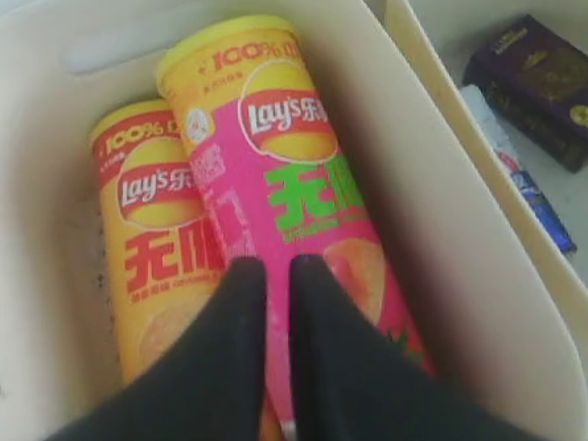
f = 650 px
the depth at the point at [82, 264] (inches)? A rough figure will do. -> Close to 14 in.
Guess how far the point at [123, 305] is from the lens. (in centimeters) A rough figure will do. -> Maybe 29 cm.
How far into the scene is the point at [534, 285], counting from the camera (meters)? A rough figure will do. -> It's 0.22 m away.
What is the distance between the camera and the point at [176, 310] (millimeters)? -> About 279 mm from the camera.
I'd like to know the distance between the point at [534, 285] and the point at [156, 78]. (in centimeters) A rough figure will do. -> Straight line: 20 cm.
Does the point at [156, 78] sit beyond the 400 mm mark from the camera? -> no
